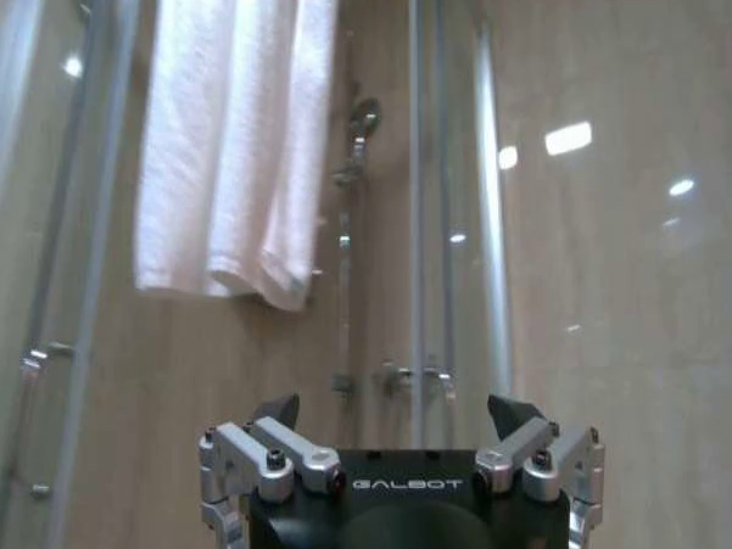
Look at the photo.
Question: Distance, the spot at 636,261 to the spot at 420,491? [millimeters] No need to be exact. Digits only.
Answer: 959

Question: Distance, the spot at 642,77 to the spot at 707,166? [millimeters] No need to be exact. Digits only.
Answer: 216

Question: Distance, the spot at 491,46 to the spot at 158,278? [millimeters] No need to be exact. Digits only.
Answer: 1065

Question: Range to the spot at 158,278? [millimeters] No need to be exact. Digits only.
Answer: 429

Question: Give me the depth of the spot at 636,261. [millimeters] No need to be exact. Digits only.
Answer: 874

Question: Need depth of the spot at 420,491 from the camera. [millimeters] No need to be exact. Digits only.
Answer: 124

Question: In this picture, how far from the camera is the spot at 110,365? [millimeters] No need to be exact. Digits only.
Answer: 1004

